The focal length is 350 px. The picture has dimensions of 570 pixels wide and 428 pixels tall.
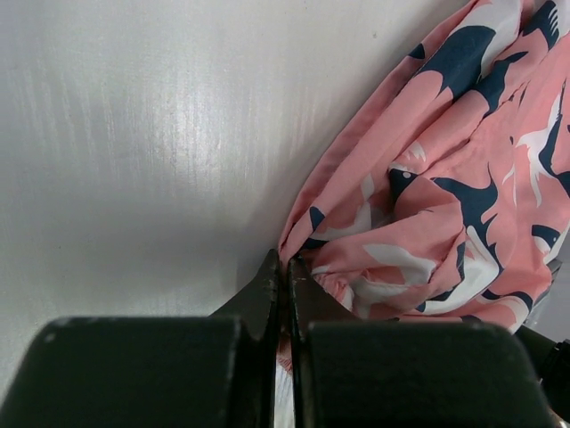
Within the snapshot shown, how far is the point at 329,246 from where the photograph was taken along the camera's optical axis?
0.140 metres

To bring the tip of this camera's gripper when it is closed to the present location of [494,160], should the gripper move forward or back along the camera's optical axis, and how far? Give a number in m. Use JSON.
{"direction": "forward", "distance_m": 0.029}

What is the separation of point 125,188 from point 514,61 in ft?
0.568

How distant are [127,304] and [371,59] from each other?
13.8cm

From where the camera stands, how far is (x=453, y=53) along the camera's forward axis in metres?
0.141

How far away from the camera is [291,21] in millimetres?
116

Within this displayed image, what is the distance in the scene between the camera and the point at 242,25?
0.350 ft

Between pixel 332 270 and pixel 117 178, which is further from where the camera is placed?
pixel 332 270

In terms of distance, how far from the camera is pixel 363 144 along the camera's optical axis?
0.138 metres

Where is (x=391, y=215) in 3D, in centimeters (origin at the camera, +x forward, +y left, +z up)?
(16.4, -5.3, 0.1)

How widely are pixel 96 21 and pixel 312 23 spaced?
71mm

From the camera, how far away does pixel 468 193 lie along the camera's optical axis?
0.562ft

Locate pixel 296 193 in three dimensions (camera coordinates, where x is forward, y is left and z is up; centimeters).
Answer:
(14.8, -0.6, 1.0)

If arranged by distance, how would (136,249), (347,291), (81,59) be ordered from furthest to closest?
1. (347,291)
2. (136,249)
3. (81,59)

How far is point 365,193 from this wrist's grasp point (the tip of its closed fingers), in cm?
4.8

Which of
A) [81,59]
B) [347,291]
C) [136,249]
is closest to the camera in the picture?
[81,59]

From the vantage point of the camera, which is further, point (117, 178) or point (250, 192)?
point (250, 192)

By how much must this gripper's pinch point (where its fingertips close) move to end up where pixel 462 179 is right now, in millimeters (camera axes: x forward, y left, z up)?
(19, -93, 36)

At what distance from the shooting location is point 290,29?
11.7 centimetres

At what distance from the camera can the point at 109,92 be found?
0.091 metres

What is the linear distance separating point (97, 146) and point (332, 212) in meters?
0.090

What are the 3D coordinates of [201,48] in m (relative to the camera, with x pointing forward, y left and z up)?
(0.102, 0.024, 0.050)

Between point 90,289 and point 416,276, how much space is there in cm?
12.3

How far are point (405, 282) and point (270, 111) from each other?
9.0 centimetres

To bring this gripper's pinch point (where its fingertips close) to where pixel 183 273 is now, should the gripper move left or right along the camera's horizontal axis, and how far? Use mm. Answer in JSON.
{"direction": "left", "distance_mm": 35}

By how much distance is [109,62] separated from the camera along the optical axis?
3.50 inches

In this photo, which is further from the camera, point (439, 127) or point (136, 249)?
point (439, 127)
